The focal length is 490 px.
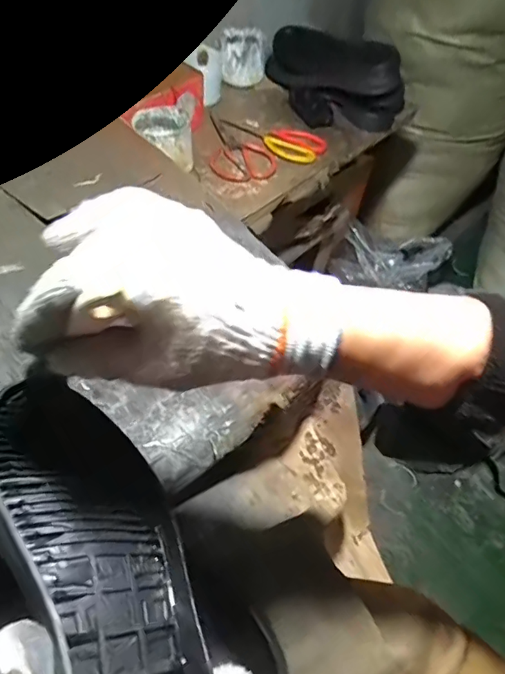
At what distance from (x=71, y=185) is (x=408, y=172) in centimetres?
102.4

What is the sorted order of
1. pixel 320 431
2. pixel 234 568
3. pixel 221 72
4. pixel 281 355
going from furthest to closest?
pixel 221 72 → pixel 320 431 → pixel 234 568 → pixel 281 355

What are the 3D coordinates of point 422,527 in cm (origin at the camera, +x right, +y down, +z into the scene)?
(32.8, 36.7, 95.3)

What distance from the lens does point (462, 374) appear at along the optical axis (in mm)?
271

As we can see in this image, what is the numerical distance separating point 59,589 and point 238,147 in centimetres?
77.6

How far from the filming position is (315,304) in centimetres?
27.8

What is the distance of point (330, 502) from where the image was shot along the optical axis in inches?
19.81

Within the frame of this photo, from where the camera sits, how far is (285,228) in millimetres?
983

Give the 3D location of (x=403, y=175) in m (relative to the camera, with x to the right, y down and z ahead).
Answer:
(0.427, -0.456, 1.398)

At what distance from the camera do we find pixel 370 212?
139.0cm

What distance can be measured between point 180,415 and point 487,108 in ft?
4.042

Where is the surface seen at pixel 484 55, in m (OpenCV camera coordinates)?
(0.537, -0.652, 1.147)

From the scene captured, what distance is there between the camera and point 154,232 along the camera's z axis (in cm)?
25.8

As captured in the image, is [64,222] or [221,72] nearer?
[64,222]

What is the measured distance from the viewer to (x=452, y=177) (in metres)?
1.442

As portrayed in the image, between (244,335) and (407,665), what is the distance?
297 mm

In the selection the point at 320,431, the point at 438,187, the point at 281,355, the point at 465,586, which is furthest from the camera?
the point at 438,187

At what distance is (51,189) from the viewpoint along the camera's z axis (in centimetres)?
67.6

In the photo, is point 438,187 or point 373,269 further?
point 438,187

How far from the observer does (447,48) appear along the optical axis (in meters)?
1.142

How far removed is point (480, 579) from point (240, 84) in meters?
1.066

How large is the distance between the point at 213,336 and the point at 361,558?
0.488 m
